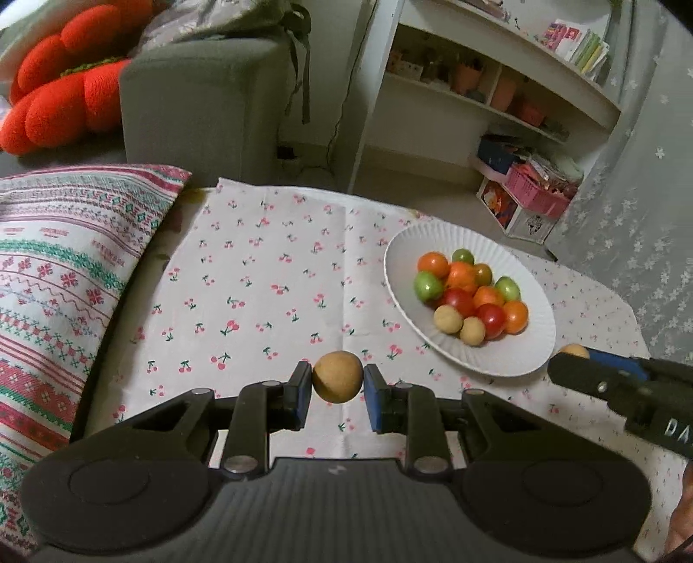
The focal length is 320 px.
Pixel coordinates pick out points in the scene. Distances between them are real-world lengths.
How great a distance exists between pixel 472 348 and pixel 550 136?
125.5 centimetres

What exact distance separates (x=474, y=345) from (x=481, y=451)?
0.230m

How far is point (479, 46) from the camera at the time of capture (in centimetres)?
60.1

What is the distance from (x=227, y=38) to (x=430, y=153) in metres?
1.073

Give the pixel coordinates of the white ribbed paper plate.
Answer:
(511, 360)

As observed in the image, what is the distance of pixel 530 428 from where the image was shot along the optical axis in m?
0.071

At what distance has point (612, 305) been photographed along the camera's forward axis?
0.434 meters

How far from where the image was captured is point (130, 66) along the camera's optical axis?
0.254 metres

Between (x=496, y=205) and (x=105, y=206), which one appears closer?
(x=105, y=206)

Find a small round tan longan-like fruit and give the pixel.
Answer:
(338,377)

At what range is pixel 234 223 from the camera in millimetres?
359

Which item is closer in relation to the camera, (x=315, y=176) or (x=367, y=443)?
(x=367, y=443)

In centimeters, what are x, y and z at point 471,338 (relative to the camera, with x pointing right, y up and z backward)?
(12.2, -3.8, -27.3)

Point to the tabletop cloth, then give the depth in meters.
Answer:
[260, 277], 0.314 meters

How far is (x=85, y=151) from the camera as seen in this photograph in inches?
13.39

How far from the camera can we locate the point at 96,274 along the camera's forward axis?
21.7 centimetres

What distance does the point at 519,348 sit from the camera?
0.927ft

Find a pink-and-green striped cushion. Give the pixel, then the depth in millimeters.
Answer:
[65,277], 191 millimeters

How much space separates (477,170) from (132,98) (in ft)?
4.669

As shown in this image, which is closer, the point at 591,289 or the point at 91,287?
the point at 91,287

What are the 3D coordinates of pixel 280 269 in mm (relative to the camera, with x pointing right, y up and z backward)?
(-58, 28, -329)
